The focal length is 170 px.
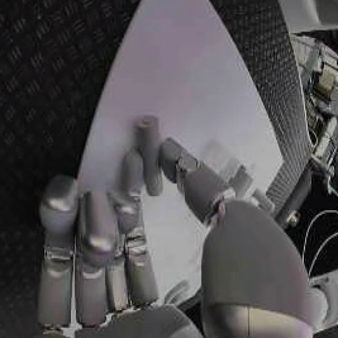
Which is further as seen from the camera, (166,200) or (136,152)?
(166,200)

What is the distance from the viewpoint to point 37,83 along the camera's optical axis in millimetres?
71

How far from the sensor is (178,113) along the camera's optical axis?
12.8 centimetres

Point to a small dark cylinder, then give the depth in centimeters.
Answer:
(148, 141), 11.5 centimeters

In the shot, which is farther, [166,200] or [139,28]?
[166,200]

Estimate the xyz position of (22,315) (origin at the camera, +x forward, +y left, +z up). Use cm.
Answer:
(11.2, 16.5, -12.2)

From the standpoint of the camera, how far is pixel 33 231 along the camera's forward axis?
3.82 inches

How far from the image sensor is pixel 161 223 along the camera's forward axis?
0.176 m

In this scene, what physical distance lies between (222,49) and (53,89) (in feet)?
0.401

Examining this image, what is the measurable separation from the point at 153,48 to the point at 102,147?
5.9 centimetres

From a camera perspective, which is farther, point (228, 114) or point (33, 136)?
point (228, 114)

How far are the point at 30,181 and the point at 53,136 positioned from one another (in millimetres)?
29

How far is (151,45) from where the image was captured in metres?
0.095

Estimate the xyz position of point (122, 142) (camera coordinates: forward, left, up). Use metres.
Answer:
(0.112, 0.031, 0.015)

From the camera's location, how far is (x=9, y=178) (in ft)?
0.250

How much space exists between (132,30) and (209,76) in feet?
0.226

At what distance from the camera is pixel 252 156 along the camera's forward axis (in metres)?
0.231

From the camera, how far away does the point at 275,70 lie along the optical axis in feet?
0.601
